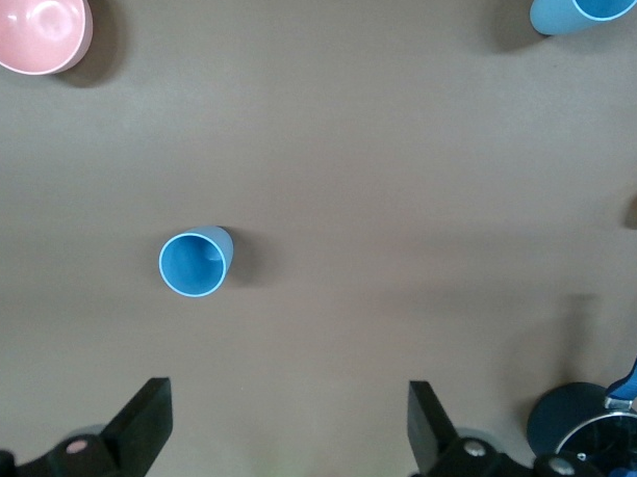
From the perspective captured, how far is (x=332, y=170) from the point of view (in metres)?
0.552

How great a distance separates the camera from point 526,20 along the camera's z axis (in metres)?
0.512

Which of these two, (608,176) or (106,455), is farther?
(608,176)

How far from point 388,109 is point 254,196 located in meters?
0.216

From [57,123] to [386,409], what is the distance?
2.087ft

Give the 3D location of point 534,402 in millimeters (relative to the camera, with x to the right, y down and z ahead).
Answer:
(347, 265, 637)

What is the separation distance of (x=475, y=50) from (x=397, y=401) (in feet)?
1.716

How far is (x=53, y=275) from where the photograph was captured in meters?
0.585

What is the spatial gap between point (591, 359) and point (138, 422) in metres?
0.706

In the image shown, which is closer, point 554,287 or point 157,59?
point 157,59

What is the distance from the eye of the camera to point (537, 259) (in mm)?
582

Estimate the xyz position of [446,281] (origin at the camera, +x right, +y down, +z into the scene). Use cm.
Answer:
(18.7, 6.3, 58.9)

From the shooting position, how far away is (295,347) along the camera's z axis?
61.3cm

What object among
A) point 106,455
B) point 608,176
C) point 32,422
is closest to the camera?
point 106,455

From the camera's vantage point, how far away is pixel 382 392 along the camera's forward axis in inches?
24.86

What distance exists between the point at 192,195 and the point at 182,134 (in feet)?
0.272

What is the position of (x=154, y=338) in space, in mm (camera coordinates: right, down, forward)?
(-249, 152, 608)

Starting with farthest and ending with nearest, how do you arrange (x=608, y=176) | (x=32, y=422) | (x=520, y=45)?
(x=32, y=422) > (x=608, y=176) > (x=520, y=45)

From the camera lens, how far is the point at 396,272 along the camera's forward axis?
1.924 feet

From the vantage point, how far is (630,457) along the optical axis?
0.560 metres

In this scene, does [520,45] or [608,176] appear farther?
[608,176]

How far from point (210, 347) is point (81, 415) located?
0.811 feet

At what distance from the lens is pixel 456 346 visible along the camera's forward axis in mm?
614
